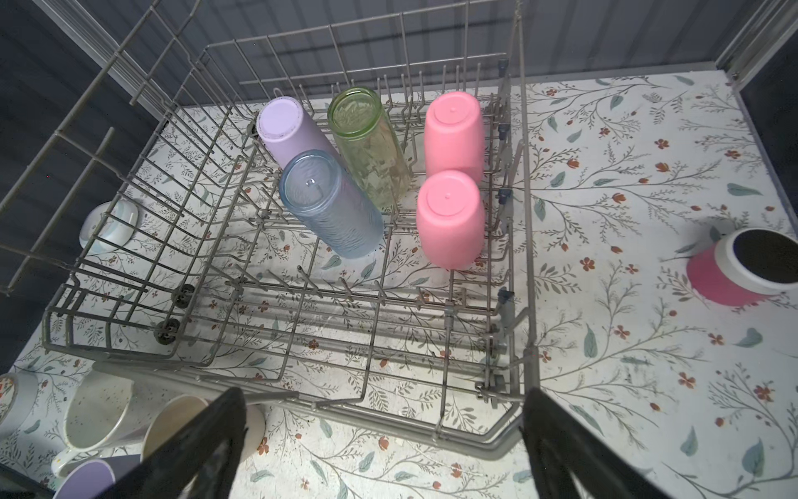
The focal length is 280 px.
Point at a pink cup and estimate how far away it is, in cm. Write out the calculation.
Position in the image: (453, 122)
Edges: (424, 136), (484, 138)
Size in pixels = sqrt((484 - 424)^2 + (138 - 136)^2) = 60 px
True size ≈ 6.8 cm
Depth = focal length * true size / size in pixels = 280 * 6.8 / 60 = 31.7 cm
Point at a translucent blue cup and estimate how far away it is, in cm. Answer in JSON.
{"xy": [322, 196], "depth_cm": 26.7}
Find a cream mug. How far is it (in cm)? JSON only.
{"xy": [109, 406], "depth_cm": 35.4}
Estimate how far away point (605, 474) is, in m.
0.06
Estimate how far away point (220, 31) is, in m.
0.57
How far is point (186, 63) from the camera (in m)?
0.66
